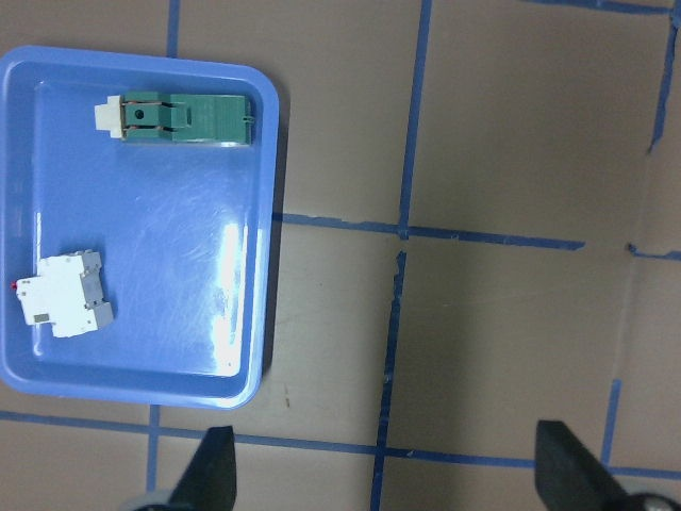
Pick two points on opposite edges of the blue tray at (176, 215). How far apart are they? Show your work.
Physical span ≈ 33.0 cm
Opposite edges: (118, 399), (141, 57)
Span in the image = √((141 − 118)² + (399 − 57)²) = 343 px
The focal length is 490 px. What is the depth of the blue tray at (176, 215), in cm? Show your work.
Distance from the camera = focal length × physical span ÷ span in the image = 490 × 33.0 ÷ 343 = 47.1 cm
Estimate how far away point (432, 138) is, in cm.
48.7
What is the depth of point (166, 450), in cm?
52.3
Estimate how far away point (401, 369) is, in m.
0.514
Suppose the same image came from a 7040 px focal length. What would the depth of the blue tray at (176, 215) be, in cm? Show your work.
Distance from the camera = focal length × physical span ÷ span in the image = 7040 × 33.0 ÷ 343 = 677.3 cm
